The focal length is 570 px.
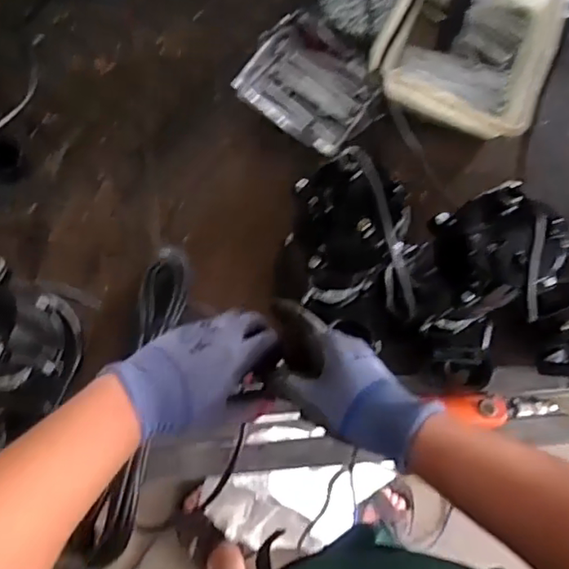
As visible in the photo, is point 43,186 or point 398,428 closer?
point 398,428

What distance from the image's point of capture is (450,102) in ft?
2.364

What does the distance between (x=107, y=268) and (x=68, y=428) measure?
33.4 centimetres

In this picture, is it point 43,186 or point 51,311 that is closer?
point 51,311

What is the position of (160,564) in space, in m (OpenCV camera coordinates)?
(-0.284, 0.631, 1.340)

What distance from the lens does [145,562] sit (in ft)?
4.429

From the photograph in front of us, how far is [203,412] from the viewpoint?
492 millimetres

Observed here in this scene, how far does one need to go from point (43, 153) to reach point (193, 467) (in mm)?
452

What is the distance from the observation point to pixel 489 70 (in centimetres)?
82.5

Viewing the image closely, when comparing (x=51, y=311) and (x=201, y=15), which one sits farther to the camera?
(x=201, y=15)

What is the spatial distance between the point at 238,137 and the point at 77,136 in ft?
0.731

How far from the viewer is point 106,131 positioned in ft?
2.508

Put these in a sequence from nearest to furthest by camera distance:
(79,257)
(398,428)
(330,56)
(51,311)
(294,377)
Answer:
1. (398,428)
2. (294,377)
3. (51,311)
4. (79,257)
5. (330,56)

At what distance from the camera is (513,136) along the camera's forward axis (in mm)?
741

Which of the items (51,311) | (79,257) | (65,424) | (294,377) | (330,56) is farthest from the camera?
(330,56)

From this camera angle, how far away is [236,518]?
1.266 m

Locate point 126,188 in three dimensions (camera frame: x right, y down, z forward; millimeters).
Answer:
(-214, -130, 750)

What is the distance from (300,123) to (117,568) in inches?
43.58

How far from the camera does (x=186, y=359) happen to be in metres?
0.499

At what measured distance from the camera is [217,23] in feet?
2.659

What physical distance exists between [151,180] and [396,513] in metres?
1.021

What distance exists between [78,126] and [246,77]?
0.799 feet

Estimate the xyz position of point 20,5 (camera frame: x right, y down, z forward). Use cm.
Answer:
(-40.0, -42.1, 80.4)
